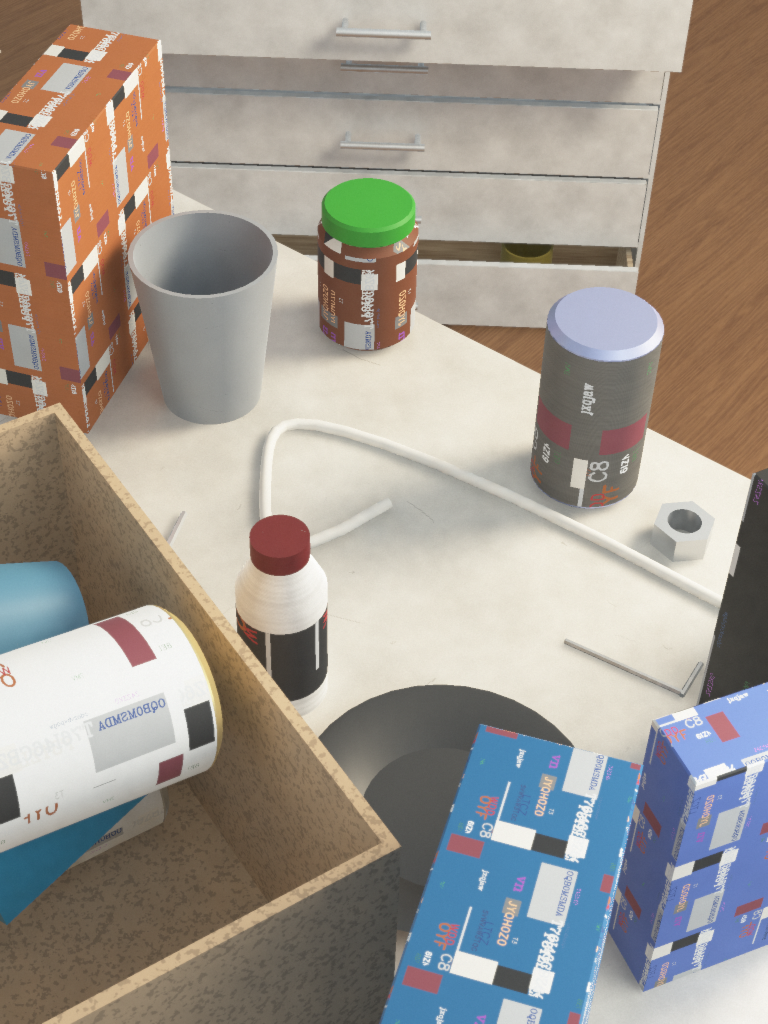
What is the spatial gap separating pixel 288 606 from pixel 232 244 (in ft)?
0.99

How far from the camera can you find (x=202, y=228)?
103.6 cm

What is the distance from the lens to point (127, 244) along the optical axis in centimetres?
103.8

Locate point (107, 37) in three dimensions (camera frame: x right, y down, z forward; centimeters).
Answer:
(-16.8, -28.9, 101.7)

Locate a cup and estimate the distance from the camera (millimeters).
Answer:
(206, 329), 989 millimeters

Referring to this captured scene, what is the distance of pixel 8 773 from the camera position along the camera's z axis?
63.3 cm

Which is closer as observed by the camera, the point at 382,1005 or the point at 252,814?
the point at 382,1005

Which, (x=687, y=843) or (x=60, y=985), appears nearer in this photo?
(x=687, y=843)

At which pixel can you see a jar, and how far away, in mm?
[367, 264], 1054 mm

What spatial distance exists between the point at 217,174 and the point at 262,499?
4.898 feet

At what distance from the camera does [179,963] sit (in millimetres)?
594

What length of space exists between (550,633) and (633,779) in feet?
1.12

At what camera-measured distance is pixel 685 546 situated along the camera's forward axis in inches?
38.17

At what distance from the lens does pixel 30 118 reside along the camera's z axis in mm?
950

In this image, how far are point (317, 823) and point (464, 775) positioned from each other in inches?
4.65

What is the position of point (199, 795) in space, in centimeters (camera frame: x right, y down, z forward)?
(-9.3, 14.2, 84.0)

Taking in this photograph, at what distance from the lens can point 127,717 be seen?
65.8 centimetres

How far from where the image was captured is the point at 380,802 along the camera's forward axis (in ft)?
2.78

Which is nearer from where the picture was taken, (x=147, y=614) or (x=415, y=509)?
(x=147, y=614)
